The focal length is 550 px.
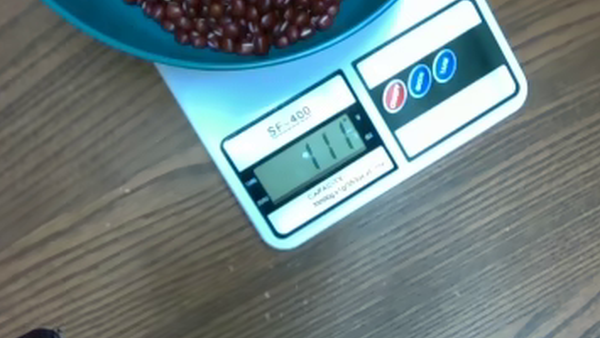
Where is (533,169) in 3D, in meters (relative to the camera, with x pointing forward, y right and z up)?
(0.282, 0.123, 0.000)

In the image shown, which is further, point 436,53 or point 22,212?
point 22,212

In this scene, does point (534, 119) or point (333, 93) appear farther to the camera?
point (534, 119)

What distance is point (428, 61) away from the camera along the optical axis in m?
0.263

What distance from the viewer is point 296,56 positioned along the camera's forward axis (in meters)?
0.183

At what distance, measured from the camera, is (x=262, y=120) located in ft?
0.857

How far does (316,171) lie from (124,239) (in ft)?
0.339

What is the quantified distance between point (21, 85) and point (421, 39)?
0.657 feet

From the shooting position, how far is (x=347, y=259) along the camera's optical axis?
28.2 centimetres

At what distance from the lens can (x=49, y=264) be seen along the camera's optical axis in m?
0.282

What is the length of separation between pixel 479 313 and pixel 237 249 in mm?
130

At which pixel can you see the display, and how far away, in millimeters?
(323, 168), 266 millimeters

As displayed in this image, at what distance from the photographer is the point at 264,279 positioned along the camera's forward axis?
0.282 meters

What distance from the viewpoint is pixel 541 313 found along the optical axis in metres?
0.281

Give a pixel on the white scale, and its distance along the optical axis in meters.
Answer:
(453, 76), 0.265 meters

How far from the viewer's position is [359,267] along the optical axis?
28.2 cm

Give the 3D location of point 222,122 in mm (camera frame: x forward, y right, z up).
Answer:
(261, -36, 22)

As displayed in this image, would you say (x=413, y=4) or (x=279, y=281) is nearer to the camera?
(x=413, y=4)

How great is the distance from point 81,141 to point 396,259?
0.170 m
